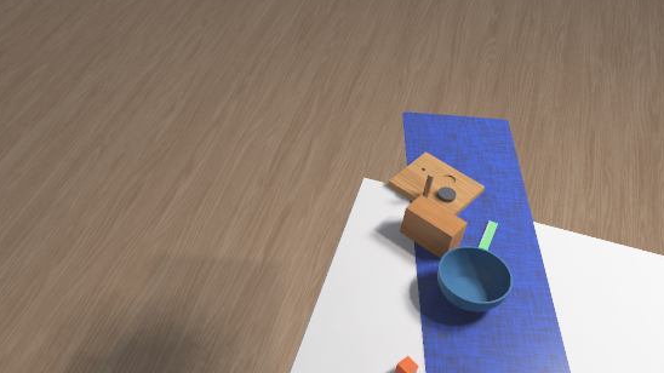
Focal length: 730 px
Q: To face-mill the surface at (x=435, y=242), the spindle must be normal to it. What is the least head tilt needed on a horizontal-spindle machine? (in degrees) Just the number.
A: 0
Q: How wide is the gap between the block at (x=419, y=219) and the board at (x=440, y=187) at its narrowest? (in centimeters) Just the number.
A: 2.9
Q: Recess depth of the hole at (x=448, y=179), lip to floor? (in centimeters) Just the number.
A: 0.4
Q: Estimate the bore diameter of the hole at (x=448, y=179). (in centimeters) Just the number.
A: 2.4
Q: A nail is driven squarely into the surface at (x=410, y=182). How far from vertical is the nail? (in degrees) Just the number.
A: 0
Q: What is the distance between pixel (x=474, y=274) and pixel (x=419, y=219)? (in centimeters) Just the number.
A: 11.8
